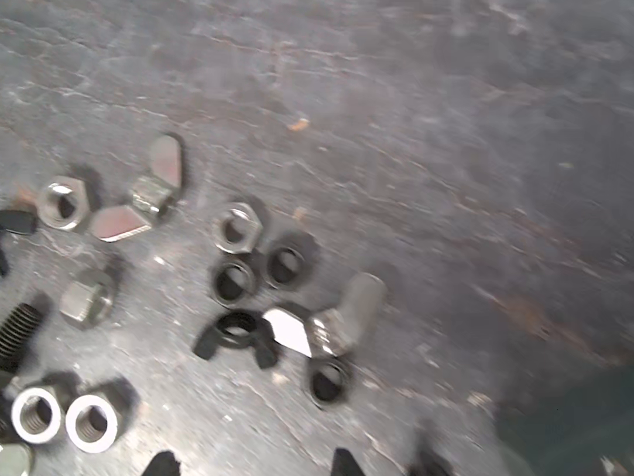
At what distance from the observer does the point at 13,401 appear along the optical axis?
0.543 feet

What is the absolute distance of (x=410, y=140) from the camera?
0.195 m

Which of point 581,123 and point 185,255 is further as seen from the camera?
point 581,123

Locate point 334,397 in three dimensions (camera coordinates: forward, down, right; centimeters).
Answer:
(17.1, 6.5, 0.6)

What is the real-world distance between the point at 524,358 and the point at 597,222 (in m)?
0.065

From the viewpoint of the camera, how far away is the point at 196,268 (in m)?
0.181

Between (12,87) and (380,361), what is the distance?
22.1 cm

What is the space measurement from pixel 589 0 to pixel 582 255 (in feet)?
0.358

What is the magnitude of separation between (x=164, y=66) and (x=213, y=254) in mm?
90

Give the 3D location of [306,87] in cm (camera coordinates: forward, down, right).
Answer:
(19.4, -6.7, -0.7)

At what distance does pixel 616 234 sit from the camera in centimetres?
19.7

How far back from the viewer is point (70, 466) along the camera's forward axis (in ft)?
0.544

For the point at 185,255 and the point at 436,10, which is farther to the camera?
the point at 436,10

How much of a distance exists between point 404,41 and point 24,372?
235 millimetres

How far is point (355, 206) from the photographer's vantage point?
0.189 metres

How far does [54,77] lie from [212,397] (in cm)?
16.8

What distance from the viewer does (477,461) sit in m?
0.182

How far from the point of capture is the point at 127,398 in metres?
0.172

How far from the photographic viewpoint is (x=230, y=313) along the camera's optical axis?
6.95 inches

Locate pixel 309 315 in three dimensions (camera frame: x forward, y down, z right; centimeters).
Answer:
(18.3, 3.4, -0.5)
